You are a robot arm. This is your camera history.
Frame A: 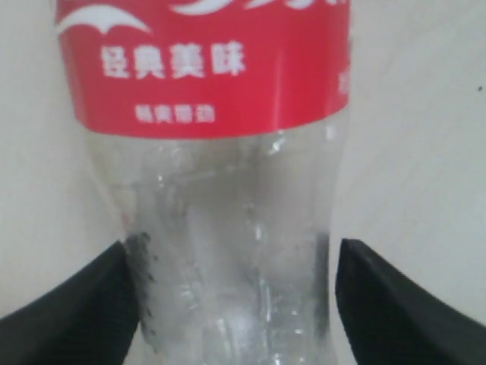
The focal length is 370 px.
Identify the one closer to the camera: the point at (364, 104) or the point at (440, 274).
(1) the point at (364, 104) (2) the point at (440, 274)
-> 1
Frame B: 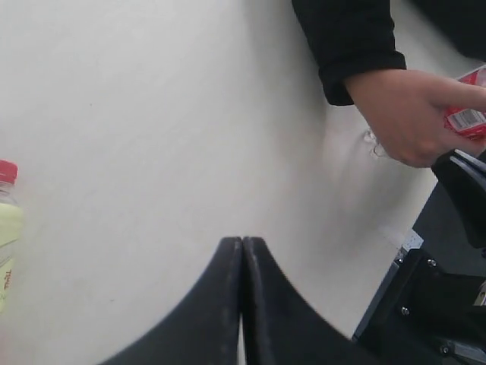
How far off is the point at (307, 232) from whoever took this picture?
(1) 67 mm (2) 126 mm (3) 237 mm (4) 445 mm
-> 4
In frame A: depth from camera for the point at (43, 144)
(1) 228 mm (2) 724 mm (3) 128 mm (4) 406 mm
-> 3
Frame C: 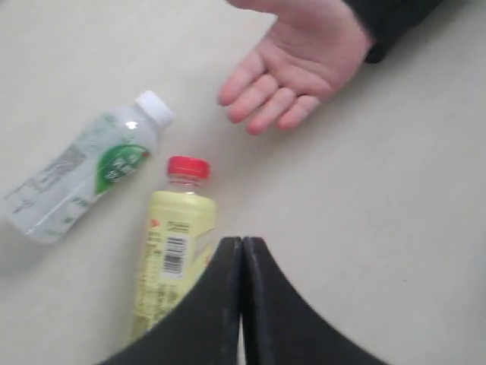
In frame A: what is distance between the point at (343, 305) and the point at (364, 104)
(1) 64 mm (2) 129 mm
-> 1
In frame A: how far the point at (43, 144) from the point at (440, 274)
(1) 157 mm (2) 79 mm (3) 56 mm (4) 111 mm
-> 1
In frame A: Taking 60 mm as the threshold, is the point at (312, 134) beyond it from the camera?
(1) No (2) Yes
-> 2
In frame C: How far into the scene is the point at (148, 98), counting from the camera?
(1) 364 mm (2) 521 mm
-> 1
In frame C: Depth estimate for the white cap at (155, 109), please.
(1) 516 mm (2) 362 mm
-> 2
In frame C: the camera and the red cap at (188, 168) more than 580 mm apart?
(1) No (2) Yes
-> 1
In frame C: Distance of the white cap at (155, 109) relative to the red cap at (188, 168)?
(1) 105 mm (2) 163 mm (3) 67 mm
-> 3
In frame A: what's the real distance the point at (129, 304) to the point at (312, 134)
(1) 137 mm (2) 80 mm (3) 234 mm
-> 2
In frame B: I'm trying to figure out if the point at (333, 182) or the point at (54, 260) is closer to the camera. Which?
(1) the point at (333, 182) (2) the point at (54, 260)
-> 2
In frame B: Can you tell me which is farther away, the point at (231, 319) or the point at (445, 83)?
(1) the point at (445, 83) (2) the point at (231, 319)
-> 1
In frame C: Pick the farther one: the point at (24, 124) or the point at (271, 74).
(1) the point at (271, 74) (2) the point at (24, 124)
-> 2
